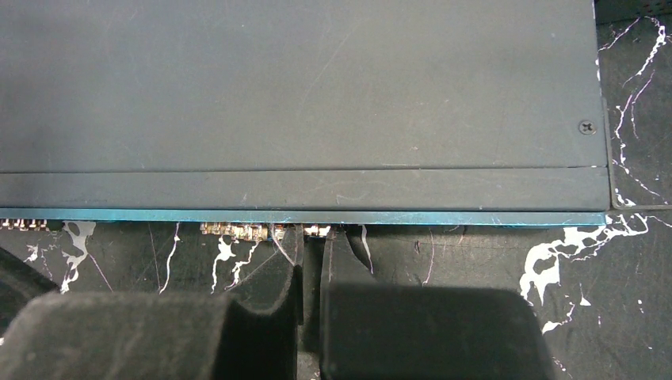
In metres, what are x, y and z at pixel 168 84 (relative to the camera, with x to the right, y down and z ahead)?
(-0.074, -0.048, 0.151)

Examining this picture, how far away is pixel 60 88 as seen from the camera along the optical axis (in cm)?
15.8

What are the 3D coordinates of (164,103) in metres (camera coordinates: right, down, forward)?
(-0.075, -0.040, 0.149)

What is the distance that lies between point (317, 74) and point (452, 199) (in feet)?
0.243

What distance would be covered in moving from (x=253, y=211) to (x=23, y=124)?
0.398ft

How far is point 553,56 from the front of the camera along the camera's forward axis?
0.429 ft

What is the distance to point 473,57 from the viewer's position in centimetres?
13.5

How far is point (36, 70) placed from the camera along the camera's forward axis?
16.2 centimetres

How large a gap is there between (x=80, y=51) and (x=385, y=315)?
0.195 metres

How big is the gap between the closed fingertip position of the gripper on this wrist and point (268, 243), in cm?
4.1

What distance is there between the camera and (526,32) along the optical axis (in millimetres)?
134

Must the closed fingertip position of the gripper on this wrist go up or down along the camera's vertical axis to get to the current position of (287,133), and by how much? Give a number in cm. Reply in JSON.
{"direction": "up", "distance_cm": 4.2}

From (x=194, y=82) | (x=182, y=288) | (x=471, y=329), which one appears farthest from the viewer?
(x=182, y=288)

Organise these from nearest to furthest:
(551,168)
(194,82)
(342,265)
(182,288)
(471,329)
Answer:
(471,329)
(342,265)
(551,168)
(194,82)
(182,288)

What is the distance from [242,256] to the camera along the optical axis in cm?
18.0

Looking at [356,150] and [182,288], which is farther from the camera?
[182,288]

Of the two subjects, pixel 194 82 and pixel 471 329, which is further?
pixel 194 82

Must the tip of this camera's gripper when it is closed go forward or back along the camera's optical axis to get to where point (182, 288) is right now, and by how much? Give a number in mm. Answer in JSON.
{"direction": "forward", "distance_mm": 33}

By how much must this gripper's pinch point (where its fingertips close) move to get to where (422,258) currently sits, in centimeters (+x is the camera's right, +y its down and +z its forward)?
(5.0, 1.4, 1.7)

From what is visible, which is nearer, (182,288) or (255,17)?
(255,17)

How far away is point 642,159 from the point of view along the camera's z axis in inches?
6.23

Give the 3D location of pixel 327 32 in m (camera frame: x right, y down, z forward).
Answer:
(-0.004, -0.068, 0.144)

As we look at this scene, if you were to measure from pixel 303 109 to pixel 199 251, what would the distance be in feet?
0.323

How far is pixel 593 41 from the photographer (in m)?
0.129

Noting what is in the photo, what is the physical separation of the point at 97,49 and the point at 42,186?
0.221 ft

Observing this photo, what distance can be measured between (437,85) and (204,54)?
100 mm

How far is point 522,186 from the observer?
0.125 m
